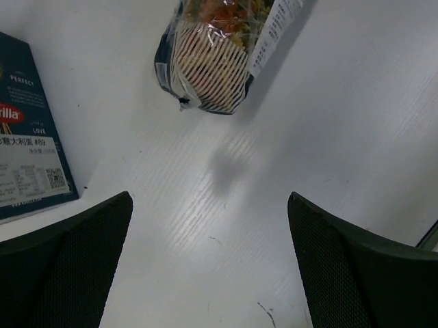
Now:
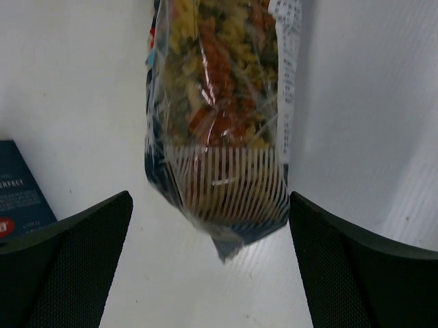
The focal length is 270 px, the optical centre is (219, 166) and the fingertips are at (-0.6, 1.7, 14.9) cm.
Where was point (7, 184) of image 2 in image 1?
[21, 81]
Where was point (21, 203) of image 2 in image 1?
[30, 102]
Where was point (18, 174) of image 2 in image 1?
[30, 76]
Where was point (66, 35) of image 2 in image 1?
out of view
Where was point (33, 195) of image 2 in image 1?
[41, 99]
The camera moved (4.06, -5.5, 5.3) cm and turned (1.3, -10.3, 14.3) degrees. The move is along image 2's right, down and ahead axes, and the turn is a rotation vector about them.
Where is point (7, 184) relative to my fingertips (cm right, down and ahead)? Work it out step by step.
In image 1: (21, 81)
Lens distortion: small
With the camera's turn undone = (21, 81) rotated by (-1.3, 10.3, -14.3) degrees = (76, 136)
Parallax in x = 76 − 7 = 69 px
Pixels from centre = 76 − 219 = -143 px
Depth = (focal length × move right − pixels from centre × move ahead) / parallax = (270 × 4.06 − (-143) × 5.3) / 69 = (1096.2 − (-757.9)) / 69 = 1854.1 / 69 = 26.9 cm
Right of the camera ≈ -21.4 cm
Down from the camera ≈ 1.9 cm
From the fingertips = (right, down, depth) − fingertips = (-21.4, 1.9, 26.9) − (-0.6, 1.7, 14.9) = (-20.8, 0.2, 12.0) cm
Between the fingers? no
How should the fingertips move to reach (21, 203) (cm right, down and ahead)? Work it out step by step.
In image 1: (30, 102)
Lens distortion: small
With the camera's turn undone = (30, 102) rotated by (-1.3, 10.3, -14.3) degrees = (87, 152)
Parallax in x = 87 − 21 = 66 px
Pixels from centre = 87 − 219 = -132 px
Depth = (focal length × move right − pixels from centre × move ahead) / parallax = (270 × 4.06 − (-132) × 5.3) / 66 = (1096.2 − (-699.6)) / 66 = 1795.8 / 66 = 27.2 cm
Right of the camera ≈ -20.2 cm
Down from the camera ≈ 3.8 cm
From the fingertips = (right, down, depth) − fingertips = (-20.2, 3.8, 27.2) − (-0.6, 1.7, 14.9) = (-19.6, 2.1, 12.3) cm
Between the fingers? no
